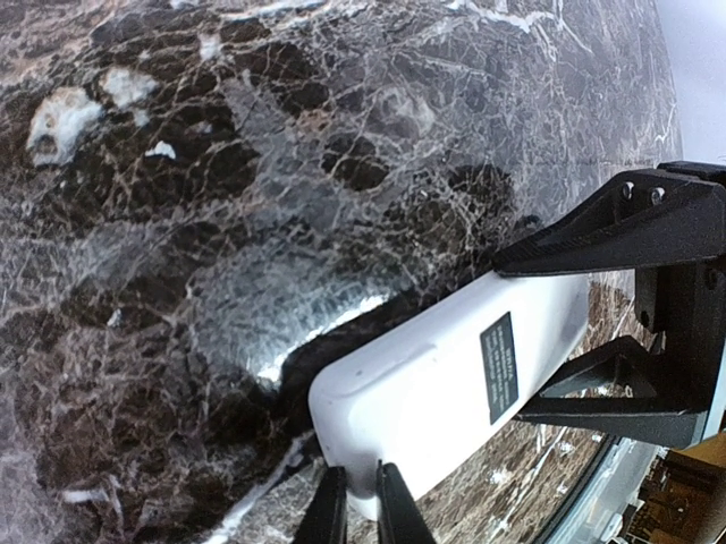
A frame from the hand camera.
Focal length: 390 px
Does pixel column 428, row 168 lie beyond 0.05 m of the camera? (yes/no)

Yes.

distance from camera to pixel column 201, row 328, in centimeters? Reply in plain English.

The camera is separated from pixel column 201, row 328 by 8 cm.

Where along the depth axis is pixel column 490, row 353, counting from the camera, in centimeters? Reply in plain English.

Pixel column 490, row 353 sits 11 cm from the camera.

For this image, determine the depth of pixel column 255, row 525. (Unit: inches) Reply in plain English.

The z-distance from the camera to pixel column 255, row 525 is 4 in.

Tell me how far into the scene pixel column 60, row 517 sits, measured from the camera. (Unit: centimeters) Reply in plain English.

The estimated depth of pixel column 60, row 517 from the camera is 6 cm.

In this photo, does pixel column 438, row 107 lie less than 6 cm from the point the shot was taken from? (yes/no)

No.

